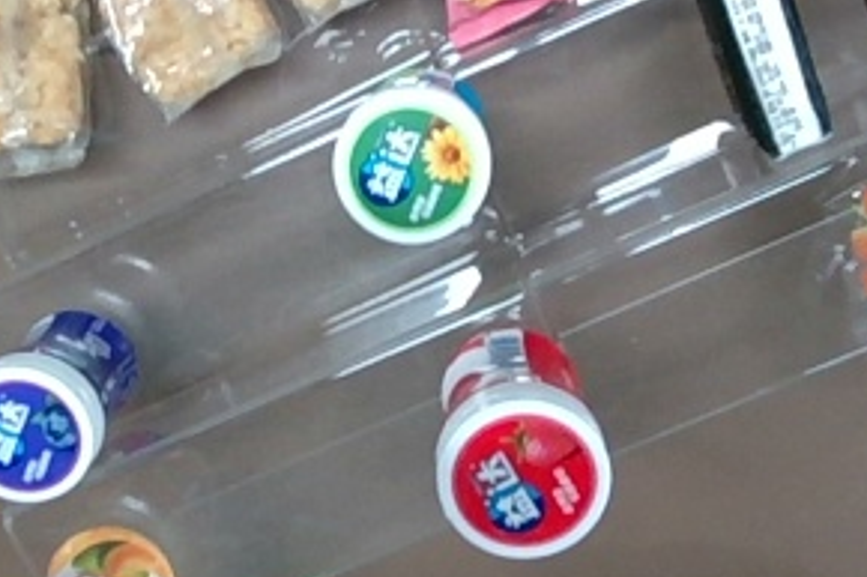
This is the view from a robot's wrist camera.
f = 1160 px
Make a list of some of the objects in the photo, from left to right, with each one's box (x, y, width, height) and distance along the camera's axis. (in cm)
white bottle green label: [347, 108, 137, 125], 40.2 cm
white bottle red label: [436, 326, 174, 233], 36.1 cm

